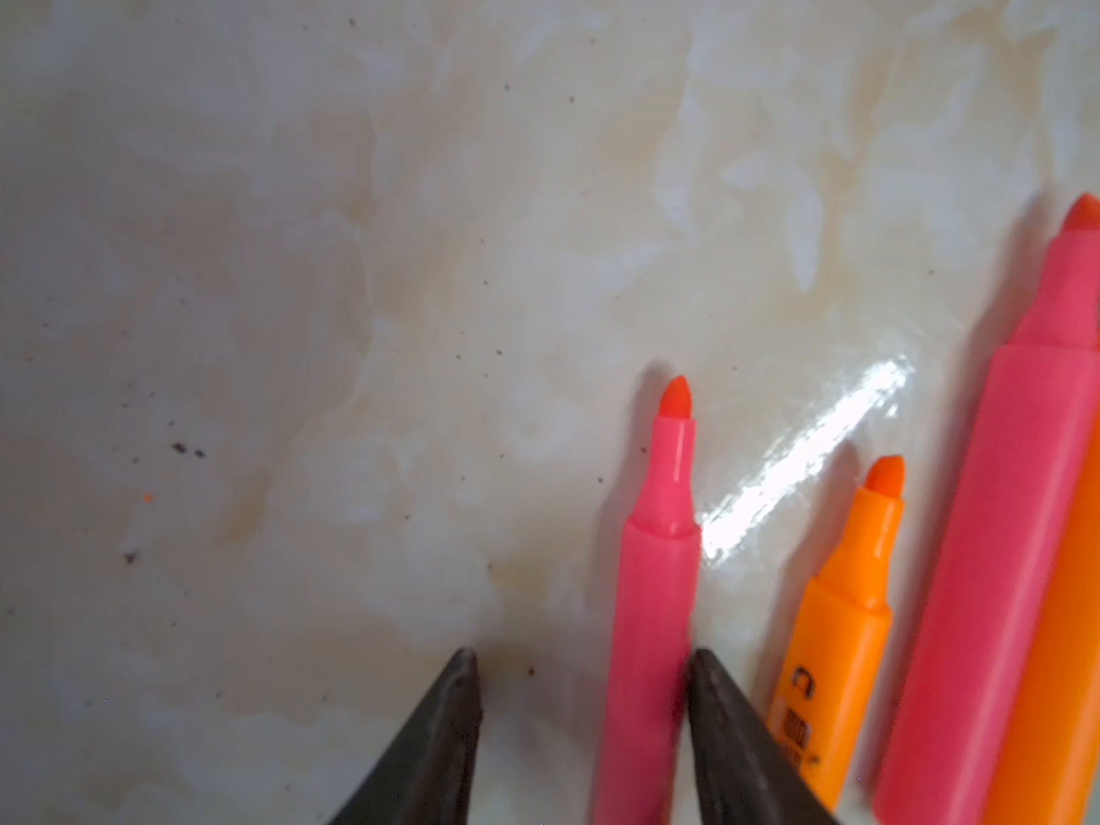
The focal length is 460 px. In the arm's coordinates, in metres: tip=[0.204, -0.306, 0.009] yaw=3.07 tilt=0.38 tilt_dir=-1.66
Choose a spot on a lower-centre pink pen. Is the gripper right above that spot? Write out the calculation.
Lower-centre pink pen: at (653, 621)
Going straight down, the gripper lands at: (578, 667)
Gap right in the picture ≈ 0.014 m
Gap up in the picture ≈ 0.016 m
Picture right, in the arm's axes = (cos(yaw), sin(yaw)) = (cos(3.07), sin(3.07)) = (-0.997, 0.072)
Picture up, in the arm's axes = (-sin(yaw), cos(yaw)) = (-0.072, -0.997)
Move = gap right × picture right + gap up × picture up = 0.014 × (-0.997, 0.072) + 0.016 × (-0.072, -0.997) = (-0.015, -0.015) m
New position = tip + move = (0.204, -0.306) + (-0.015, -0.015) = (0.189, -0.321) m
Length of the move = √((-0.015)² + (-0.015)²) = 0.021 m
Lined up (within 0.02 m)? 0.021 ≥ 0.02, so no
